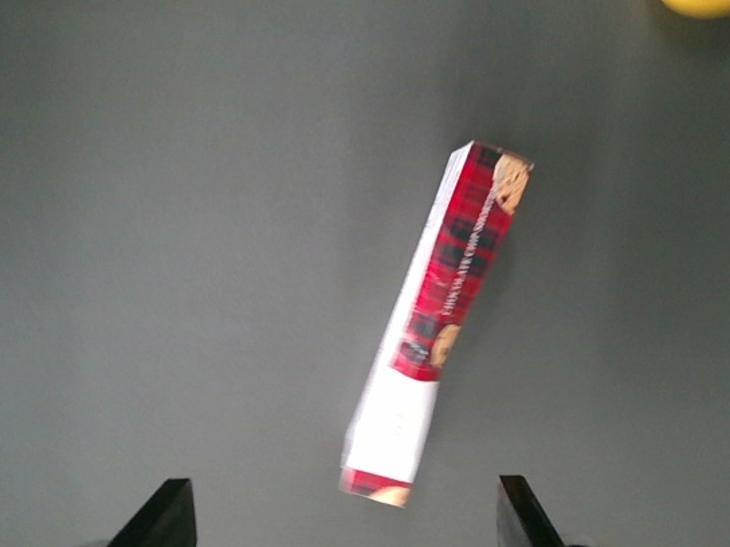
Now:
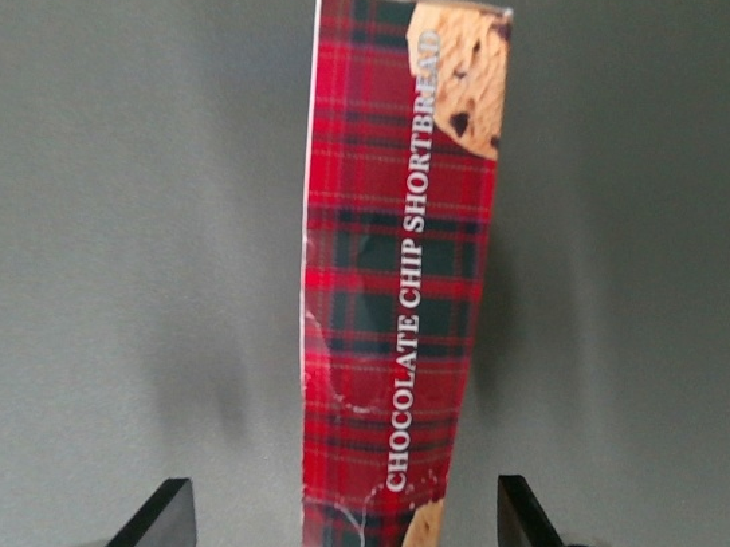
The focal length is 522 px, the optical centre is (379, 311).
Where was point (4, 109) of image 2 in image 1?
[310, 110]
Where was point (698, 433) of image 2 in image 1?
[572, 367]
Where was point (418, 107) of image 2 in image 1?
[491, 191]
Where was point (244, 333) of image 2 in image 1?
[377, 245]
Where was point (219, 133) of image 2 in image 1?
[398, 151]
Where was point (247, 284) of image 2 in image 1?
[386, 223]
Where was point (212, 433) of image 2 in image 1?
[346, 286]
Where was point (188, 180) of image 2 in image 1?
[377, 167]
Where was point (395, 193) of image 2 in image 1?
[474, 216]
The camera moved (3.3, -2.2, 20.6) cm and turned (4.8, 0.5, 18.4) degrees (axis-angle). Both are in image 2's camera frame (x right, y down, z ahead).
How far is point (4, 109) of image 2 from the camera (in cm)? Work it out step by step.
In image 1: (310, 110)
Lens distortion: small
Without the rotation = (310, 110) rotated by (-4.8, -0.5, -18.4) degrees = (256, 189)
Parallax in x = 256 - 4 = 252 px
Pixels from centre = 256 - 379 = -123 px
Depth = (focal length * move right - pixels from centre * move ahead) / parallax = (522 * 3.3 - (-123) * 20.6) / 252 = (1722.6 - (-2533.8)) / 252 = 4256.4 / 252 = 16.9 cm
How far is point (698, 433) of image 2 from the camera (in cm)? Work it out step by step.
In image 1: (572, 367)
Lens distortion: small
Without the rotation = (572, 367) rotated by (-4.8, -0.5, -18.4) degrees = (583, 347)
Parallax in x = 583 - 698 = -115 px
Pixels from centre = 583 - 379 = 204 px
Depth = (focal length * move right - pixels from centre * move ahead) / parallax = (522 * 3.3 - 204 * 20.6) / (-115) = (1722.6 - 4202.4) / (-115) = -2479.8 / (-115) = 21.6 cm
